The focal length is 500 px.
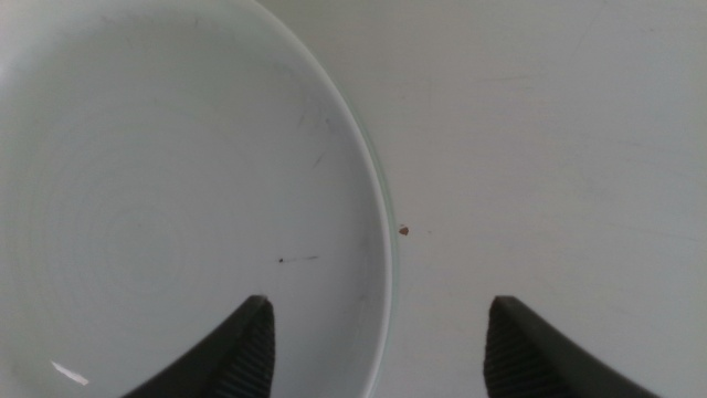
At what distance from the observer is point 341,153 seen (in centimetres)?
16.4

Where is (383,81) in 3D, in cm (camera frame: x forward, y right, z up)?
(16.9, 1.0, 3.9)

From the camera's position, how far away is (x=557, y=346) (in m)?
0.091

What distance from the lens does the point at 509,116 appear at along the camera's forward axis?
15.8 centimetres

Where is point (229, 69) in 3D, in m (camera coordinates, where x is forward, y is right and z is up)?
(0.168, -0.042, 0.043)

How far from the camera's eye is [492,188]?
0.160 meters

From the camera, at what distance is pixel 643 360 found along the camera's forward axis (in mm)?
150

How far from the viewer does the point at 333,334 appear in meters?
0.167

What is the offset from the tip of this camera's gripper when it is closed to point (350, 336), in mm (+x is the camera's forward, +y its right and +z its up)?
(45, -8, -14)

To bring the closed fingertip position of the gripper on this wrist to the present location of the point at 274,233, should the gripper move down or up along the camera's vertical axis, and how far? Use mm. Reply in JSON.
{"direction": "up", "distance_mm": 19}

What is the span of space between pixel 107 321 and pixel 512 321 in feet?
0.483

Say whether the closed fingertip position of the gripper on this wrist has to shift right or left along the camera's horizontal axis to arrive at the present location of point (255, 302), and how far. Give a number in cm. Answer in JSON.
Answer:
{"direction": "left", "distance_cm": 2.8}

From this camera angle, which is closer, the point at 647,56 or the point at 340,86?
the point at 647,56

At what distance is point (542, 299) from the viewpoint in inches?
6.20

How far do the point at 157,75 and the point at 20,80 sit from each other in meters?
0.048

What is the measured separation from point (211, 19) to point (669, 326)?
0.171 m

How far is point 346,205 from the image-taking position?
6.43 inches

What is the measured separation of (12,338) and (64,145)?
0.072m

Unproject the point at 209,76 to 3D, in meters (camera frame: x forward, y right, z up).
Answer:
(0.170, -0.049, 0.041)

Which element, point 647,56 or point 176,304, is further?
point 176,304

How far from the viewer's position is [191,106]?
0.568 feet

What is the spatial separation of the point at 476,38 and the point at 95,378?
0.176 m

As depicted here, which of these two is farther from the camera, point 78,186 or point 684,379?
point 78,186

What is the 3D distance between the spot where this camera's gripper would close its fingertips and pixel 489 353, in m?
0.025

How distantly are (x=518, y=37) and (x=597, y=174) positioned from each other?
1.91 inches
